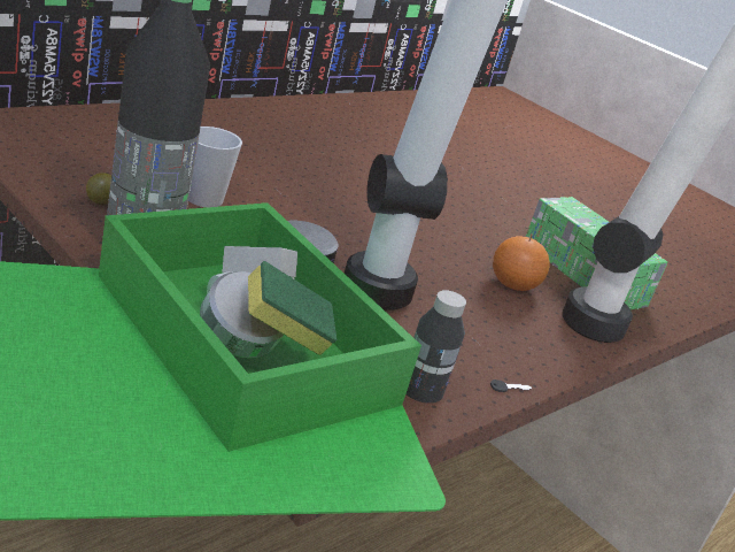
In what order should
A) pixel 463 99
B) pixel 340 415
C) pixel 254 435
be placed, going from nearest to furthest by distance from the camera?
pixel 254 435 < pixel 340 415 < pixel 463 99

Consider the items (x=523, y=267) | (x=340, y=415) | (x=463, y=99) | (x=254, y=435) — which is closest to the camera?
(x=254, y=435)

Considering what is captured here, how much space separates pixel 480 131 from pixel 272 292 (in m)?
1.007

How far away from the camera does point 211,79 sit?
1.541 metres

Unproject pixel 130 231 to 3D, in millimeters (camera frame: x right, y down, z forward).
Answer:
(-253, -47, 975)

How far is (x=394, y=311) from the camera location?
1088 mm

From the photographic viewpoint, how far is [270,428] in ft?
2.689

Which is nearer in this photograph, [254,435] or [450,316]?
[254,435]

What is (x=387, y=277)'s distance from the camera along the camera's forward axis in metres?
1.075

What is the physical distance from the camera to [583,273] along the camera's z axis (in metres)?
1.263

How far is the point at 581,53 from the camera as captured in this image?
1.924 m

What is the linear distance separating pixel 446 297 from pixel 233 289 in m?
0.210

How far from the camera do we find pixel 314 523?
1910 mm

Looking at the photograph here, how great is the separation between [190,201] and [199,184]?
34 mm

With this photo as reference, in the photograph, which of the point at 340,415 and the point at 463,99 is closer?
the point at 340,415

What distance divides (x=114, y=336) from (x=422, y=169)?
370mm

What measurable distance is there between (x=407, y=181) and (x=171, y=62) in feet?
0.920

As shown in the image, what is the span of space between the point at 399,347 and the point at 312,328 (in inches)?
3.35

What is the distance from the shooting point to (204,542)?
5.891 ft

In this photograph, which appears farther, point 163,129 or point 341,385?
point 163,129

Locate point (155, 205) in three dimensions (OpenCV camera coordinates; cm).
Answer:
(-23.3, -7.8, 100.4)

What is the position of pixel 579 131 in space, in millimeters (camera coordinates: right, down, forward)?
(446, -303, 1921)

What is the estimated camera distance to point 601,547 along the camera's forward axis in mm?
2060
